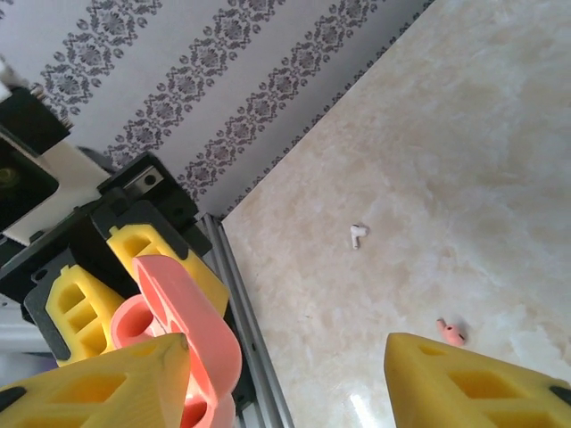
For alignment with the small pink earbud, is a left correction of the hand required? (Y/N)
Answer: N
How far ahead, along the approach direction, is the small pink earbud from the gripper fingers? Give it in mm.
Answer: 181
